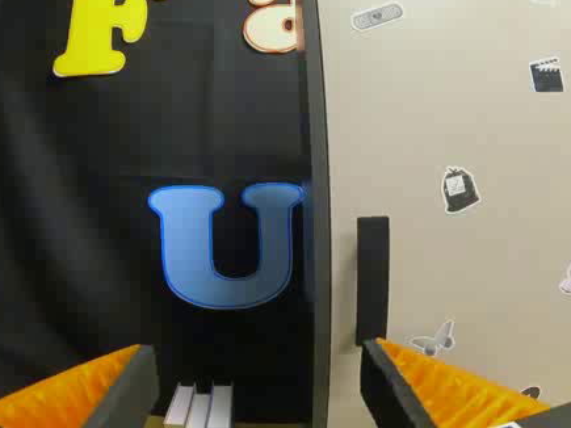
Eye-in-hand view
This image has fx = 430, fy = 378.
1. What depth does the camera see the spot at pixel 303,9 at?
394 mm
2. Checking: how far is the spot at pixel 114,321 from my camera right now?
841 mm
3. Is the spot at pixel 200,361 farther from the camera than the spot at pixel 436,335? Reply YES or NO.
YES
